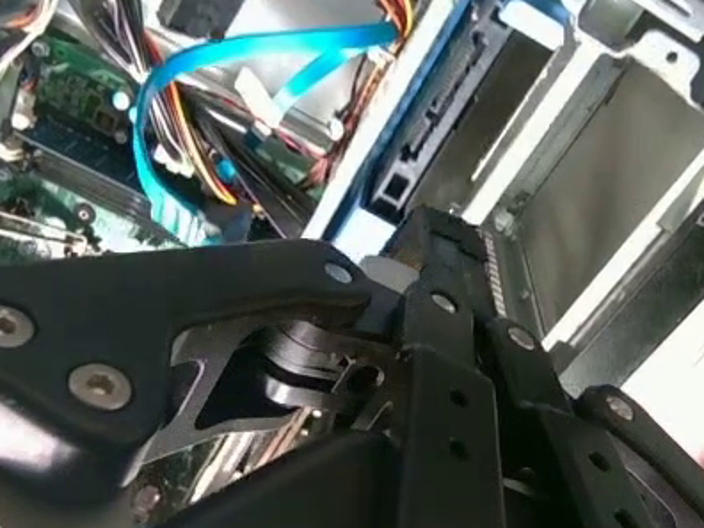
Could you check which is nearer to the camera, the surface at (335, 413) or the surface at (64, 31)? Should be the surface at (335, 413).
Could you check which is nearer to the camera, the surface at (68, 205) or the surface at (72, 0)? Should be the surface at (72, 0).
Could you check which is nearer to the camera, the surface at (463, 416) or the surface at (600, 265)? Should be the surface at (463, 416).
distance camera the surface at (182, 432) Close to 0.097 m.
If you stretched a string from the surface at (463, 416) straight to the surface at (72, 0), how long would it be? ~0.228 m
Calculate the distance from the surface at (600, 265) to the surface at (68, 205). roughly 0.271 m
